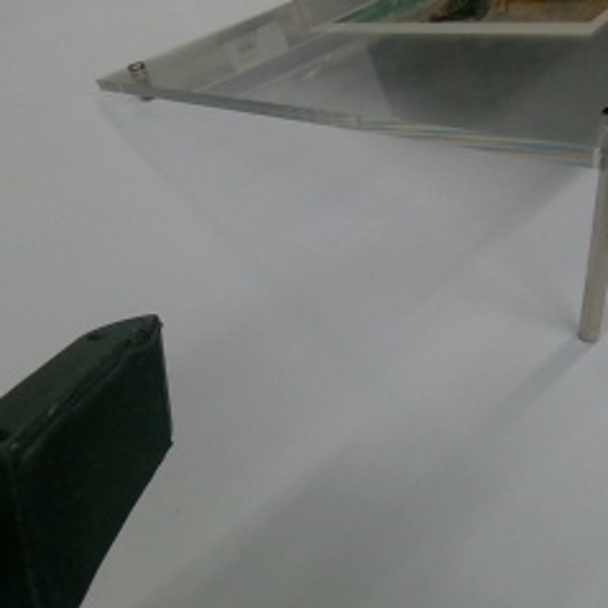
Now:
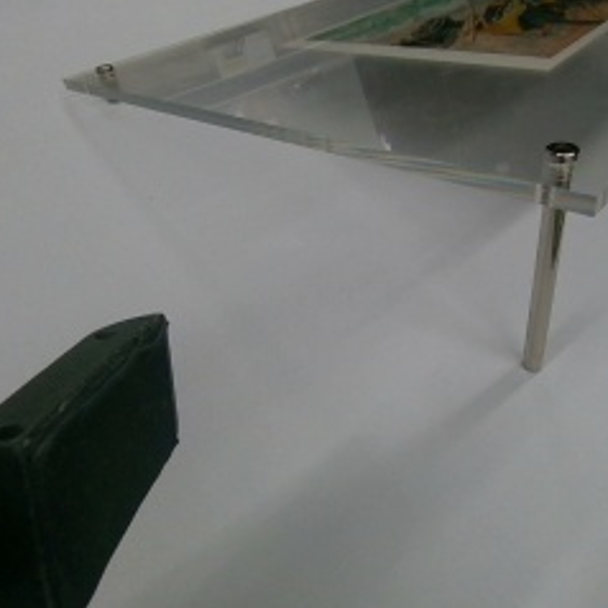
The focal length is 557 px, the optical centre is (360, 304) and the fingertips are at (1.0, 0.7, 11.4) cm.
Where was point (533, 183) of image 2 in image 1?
[592, 148]
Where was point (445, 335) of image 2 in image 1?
[498, 310]
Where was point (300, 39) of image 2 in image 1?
[327, 22]
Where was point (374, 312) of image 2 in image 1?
[425, 291]
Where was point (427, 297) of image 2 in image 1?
[478, 273]
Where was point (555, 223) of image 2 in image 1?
out of view
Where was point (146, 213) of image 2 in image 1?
[190, 205]
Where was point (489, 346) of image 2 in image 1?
[543, 318]
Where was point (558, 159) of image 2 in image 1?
out of view
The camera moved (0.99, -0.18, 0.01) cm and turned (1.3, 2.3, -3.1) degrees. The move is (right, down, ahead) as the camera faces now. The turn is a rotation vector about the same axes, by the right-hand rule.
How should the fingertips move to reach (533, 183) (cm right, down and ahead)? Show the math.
In image 1: (592, 148)
Lens distortion: small
Without the rotation = (592, 148) rotated by (-1.3, -2.3, 3.1) degrees = (572, 176)
Disparity in x = 572 − 533 = 39 px
Pixels from centre = 572 − 360 = 212 px
Depth = (focal length × move right − pixels from centre × move ahead) / disparity = (557 × 0.99 − 212 × 0.01) / 39 = (551.43 − 2.12) / 39 = 549.31 / 39 = 14.1 cm
Right of the camera = (x − centre x) × depth / focal length = (533 − 360) × 14.1 / 557 = 4.4 cm
Down from the camera = (y − centre y) × depth / focal length = (183 − 304) × 14.1 / 557 = -3.1 cm
Offset = (right, down, depth) − fingertips = (4.4, -3.1, 14.1) − (1.0, 0.7, 11.4) = (3.4, -3.8, 2.7) cm
Between the fingers? no
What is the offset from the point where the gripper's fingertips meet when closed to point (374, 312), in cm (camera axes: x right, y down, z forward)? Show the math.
In image 1: (425, 291)
Lens distortion: small
Without the rotation = (425, 291) rotated by (-1.3, -2.3, 3.1) degrees = (403, 307)
Disparity in x = 403 − 374 = 29 px
Pixels from centre = 403 − 360 = 43 px
Depth = (focal length × move right − pixels from centre × move ahead) / disparity = (557 × 0.99 − 43 × 0.01) / 29 = (551.43 − 0.43) / 29 = 551 / 29 = 19.0 cm
Right of the camera = (x − centre x) × depth / focal length = (374 − 360) × 19.0 / 557 = 0.5 cm
Down from the camera = (y − centre y) × depth / focal length = (312 − 304) × 19.0 / 557 = 0.3 cm
Offset = (right, down, depth) − fingertips = (0.5, 0.3, 19.0) − (1.0, 0.7, 11.4) = (-0.5, -0.4, 7.6) cm
Between the fingers? no
